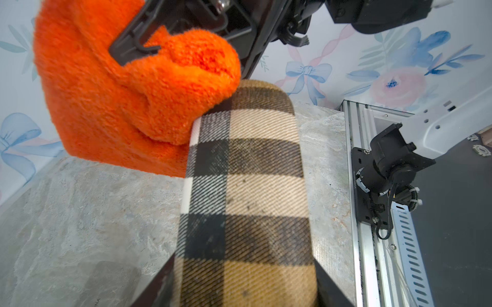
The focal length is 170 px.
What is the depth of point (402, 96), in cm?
54.5
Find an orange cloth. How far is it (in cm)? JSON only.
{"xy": [125, 112], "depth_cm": 9.1}
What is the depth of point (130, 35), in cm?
8.4
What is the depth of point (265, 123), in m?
0.085
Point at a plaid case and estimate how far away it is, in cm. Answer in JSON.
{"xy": [243, 261], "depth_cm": 6.7}
